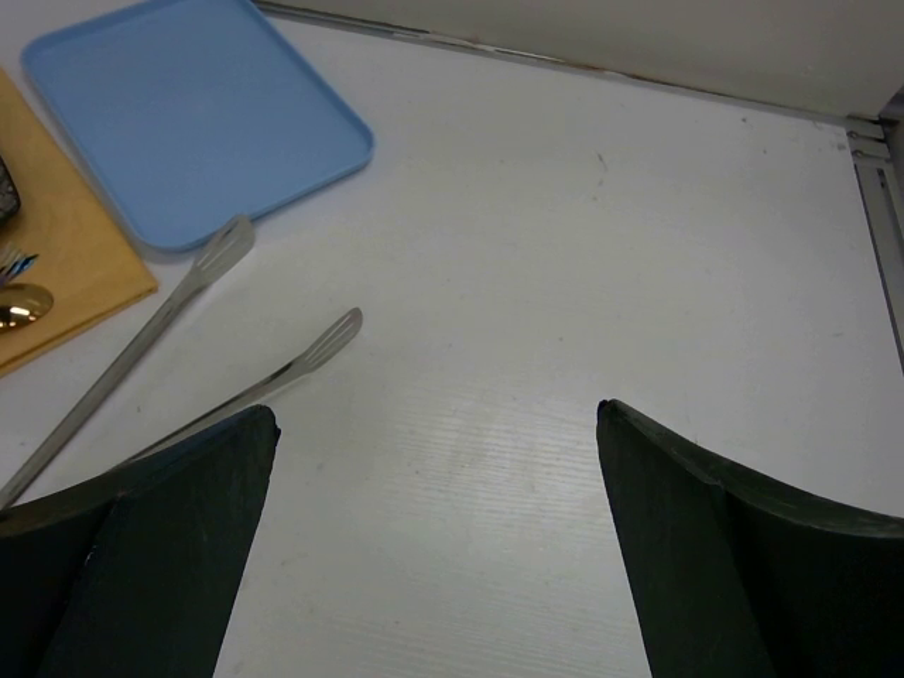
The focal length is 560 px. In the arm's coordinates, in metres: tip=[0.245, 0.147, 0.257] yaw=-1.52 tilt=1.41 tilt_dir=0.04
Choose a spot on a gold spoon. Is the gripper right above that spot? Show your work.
Gold spoon: at (26, 302)
Where the gripper would land: (425, 563)
Error right in the image ≈ -0.298 m
Error up in the image ≈ 0.173 m
Image right, in the arm's axes = (cos(yaw), sin(yaw)) = (cos(-1.52), sin(-1.52)) = (0.051, -0.999)
Image up, in the arm's axes = (-sin(yaw), cos(yaw)) = (0.999, 0.051)
Move = error right * image right + error up * image up = -0.298 * (0.051, -0.999) + 0.173 * (0.999, 0.051) = (0.158, 0.307) m
Target = tip + move = (0.245, 0.147) + (0.158, 0.307) = (0.403, 0.454) m
Distance to move = sqrt(0.158^2 + 0.307^2) = 0.345 m
Lined up (within 0.02 m)? 0.345 >= 0.02, so no
